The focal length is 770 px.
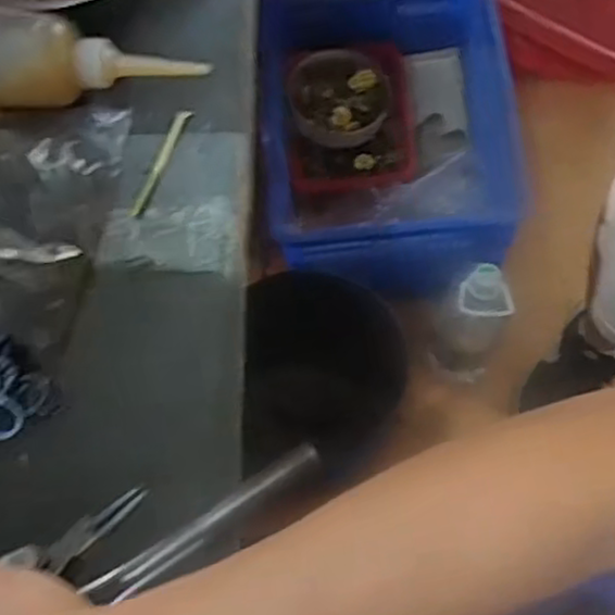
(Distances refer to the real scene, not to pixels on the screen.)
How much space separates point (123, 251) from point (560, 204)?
3.568 ft

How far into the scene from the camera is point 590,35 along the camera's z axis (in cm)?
130.1

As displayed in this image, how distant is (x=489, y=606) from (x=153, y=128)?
36.6 centimetres

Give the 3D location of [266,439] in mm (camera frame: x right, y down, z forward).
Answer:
(-46, 154, 909)

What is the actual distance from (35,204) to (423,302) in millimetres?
752

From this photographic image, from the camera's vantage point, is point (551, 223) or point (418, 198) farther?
point (551, 223)

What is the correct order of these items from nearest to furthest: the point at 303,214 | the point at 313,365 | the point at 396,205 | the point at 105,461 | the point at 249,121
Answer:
the point at 105,461 < the point at 249,121 < the point at 313,365 < the point at 396,205 < the point at 303,214

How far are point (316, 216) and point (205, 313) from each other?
0.841m

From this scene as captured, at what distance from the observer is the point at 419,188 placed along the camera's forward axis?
1.183 meters

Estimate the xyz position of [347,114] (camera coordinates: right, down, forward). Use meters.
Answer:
(0.066, -0.311, 1.256)

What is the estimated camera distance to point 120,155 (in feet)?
1.686

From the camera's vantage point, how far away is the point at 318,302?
92.8 cm

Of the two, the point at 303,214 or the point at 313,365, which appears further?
the point at 303,214

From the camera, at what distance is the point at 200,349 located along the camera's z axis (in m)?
0.460

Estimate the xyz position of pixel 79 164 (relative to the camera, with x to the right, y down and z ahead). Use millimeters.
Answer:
(-139, -88, 498)

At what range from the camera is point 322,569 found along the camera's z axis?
32.6 cm

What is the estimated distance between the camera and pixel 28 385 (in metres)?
0.465

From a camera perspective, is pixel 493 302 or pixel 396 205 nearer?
pixel 493 302

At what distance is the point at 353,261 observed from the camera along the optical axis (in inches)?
43.64

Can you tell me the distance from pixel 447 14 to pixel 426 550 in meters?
1.106

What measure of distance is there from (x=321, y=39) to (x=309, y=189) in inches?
9.71

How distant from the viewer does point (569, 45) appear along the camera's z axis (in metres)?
1.309

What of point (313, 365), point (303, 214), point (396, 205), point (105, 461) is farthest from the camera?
point (303, 214)
